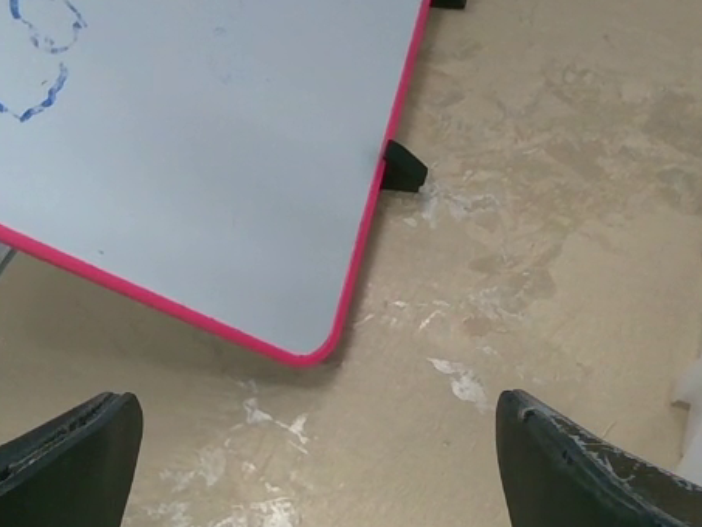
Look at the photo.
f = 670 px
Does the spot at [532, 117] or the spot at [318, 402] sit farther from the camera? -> spot at [532, 117]
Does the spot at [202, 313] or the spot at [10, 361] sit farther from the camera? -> spot at [10, 361]
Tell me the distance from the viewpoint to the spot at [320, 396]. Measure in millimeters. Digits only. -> 355
